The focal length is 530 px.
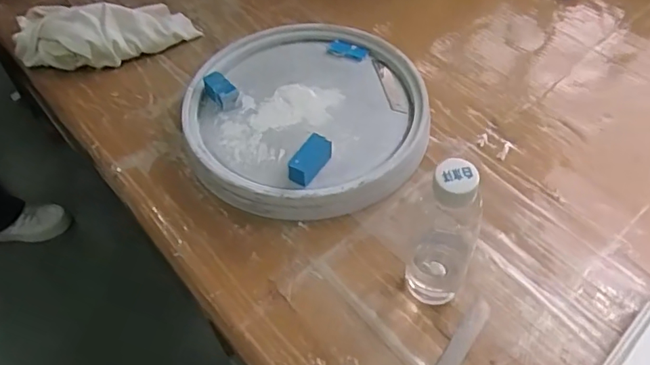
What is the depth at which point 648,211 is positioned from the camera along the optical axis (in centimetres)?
57.5

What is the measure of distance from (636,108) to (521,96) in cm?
14.5

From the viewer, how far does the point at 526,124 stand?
655 millimetres

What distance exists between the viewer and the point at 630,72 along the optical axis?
716 mm

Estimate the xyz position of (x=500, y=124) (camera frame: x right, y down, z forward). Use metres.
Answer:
(0.219, -0.072, 0.651)

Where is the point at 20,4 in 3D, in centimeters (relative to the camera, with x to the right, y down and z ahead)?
(-50.8, -29.8, 87.7)

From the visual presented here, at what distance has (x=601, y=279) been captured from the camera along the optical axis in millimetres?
523

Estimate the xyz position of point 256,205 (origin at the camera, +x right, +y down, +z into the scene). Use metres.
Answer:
(-0.073, 0.024, 0.564)

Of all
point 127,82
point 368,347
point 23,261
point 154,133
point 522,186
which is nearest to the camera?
point 368,347

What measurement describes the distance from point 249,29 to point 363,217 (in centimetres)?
38.5

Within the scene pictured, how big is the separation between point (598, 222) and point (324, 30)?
0.428 meters

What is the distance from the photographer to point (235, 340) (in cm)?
51.0

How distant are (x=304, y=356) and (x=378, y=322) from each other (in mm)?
76

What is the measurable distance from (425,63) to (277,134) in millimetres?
261

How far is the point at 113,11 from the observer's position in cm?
74.0

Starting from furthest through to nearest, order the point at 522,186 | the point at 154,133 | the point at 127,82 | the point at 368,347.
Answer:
the point at 127,82, the point at 154,133, the point at 522,186, the point at 368,347

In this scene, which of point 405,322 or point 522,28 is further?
point 522,28

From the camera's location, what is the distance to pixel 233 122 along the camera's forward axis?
2.111ft

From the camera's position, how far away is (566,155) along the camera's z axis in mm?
628

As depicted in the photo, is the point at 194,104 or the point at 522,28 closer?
the point at 194,104

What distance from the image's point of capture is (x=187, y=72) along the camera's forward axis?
2.435 feet

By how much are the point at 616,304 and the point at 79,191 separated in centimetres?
144.3

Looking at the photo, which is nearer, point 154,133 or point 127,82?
point 154,133
